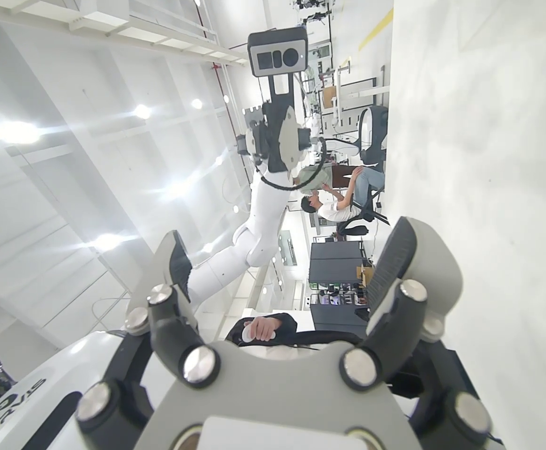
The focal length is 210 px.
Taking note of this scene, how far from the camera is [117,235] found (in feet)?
13.80

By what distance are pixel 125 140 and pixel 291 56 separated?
4941 mm

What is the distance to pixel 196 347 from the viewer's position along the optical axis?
6.8 cm

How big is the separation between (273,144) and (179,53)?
6418 mm

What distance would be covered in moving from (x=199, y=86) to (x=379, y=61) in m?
4.39

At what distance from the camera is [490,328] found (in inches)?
6.35

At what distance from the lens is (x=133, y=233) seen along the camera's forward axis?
169.28 inches

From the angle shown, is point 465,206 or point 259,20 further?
point 259,20

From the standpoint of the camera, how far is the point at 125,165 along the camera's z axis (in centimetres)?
404.4

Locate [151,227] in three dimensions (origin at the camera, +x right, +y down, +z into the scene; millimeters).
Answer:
(-2497, 38, 4449)

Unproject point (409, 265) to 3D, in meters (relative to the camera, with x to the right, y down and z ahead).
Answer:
(0.050, 0.014, 0.074)

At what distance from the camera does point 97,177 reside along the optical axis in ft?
12.29

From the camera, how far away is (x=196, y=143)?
525.1 cm

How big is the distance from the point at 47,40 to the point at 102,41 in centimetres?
78.8

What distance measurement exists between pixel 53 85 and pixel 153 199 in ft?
7.22

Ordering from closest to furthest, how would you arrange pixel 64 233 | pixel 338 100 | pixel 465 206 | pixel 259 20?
1. pixel 465 206
2. pixel 338 100
3. pixel 64 233
4. pixel 259 20

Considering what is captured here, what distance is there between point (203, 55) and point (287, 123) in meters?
6.85

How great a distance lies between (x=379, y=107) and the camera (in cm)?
243.1

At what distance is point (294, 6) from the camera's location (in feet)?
15.97

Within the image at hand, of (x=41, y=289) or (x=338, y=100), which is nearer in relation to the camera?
(x=338, y=100)

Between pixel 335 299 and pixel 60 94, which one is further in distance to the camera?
pixel 335 299

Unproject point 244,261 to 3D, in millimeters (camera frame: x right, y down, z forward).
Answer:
(-80, 103, 616)

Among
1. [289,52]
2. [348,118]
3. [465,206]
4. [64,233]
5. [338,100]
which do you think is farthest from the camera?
[64,233]
